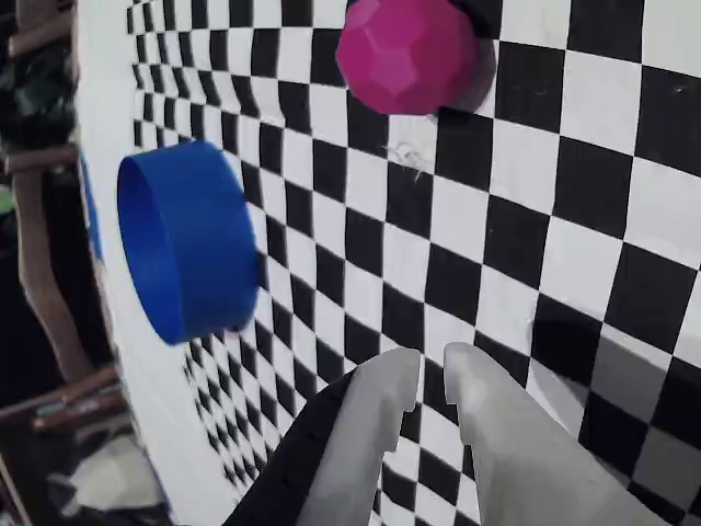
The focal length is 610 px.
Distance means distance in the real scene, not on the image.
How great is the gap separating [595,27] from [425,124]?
61 mm

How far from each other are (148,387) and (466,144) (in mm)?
497

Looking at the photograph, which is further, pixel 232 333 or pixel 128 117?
pixel 128 117

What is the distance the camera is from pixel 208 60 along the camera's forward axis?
0.823 ft

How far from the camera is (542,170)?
138mm

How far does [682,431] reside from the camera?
0.123m

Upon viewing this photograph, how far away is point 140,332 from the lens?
1.630 ft

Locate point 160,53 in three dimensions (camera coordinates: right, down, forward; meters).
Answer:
(-0.132, -0.116, 0.299)

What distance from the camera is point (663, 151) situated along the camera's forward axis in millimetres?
112

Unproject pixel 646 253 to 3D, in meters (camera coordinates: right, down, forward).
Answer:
(0.055, -0.001, 0.122)

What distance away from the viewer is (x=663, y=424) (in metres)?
0.127

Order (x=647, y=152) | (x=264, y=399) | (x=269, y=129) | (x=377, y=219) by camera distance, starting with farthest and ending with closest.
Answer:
1. (x=264, y=399)
2. (x=269, y=129)
3. (x=377, y=219)
4. (x=647, y=152)

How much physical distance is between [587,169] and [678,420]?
2.50 inches

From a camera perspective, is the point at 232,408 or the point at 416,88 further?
the point at 232,408

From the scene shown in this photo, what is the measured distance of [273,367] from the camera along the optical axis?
0.933 feet

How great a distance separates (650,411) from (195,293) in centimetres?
19.4

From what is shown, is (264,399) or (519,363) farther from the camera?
(264,399)

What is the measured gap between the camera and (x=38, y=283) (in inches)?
28.23

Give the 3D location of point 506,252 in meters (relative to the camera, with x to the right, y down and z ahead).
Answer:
(0.029, -0.001, 0.153)

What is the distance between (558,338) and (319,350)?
0.119 meters

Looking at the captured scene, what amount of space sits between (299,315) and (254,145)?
7.3 centimetres

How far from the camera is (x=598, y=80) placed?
11.9cm

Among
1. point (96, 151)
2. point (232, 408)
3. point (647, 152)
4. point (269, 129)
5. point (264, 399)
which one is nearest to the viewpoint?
point (647, 152)
